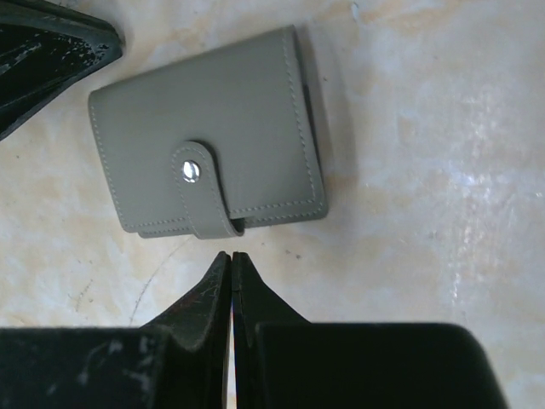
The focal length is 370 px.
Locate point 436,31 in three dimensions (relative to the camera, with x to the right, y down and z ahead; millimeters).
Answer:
(60, -64, 141)

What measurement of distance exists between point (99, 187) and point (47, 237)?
6.0 centimetres

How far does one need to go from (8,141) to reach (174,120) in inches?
5.26

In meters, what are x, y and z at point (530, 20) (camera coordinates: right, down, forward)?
(0.088, -0.063, 0.133)

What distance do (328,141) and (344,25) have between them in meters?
0.046

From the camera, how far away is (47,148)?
0.207m

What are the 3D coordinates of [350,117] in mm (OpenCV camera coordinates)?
(32, -37, 157)

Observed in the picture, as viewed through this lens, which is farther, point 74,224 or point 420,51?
point 74,224

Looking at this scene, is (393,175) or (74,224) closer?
(393,175)

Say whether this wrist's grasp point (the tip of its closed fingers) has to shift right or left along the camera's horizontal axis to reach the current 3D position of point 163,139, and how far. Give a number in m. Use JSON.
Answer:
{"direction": "left", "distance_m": 0.033}

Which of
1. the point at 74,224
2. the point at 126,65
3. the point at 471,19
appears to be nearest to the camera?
the point at 471,19

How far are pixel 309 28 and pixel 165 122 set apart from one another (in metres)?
0.072

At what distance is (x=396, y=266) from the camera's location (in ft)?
0.555

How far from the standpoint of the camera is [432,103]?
5.83 inches

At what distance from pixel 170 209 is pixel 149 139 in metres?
0.033

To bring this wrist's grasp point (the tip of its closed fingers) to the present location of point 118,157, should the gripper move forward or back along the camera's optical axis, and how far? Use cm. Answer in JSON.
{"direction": "forward", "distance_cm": 2.5}

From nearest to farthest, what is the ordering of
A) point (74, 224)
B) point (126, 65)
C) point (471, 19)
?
point (471, 19) → point (126, 65) → point (74, 224)

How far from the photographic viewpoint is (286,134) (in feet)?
0.475

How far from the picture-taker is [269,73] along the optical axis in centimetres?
14.1

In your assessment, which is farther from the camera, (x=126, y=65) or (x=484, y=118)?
(x=126, y=65)

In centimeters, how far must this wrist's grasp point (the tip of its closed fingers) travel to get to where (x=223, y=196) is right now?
2.7

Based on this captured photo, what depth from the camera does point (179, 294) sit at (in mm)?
208

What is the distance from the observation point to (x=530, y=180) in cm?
14.6

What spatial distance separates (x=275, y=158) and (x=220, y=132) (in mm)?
26

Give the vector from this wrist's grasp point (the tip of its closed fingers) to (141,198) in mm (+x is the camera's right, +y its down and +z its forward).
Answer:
(-48, -25, 26)

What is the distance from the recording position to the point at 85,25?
0.503ft

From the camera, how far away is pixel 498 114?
143mm
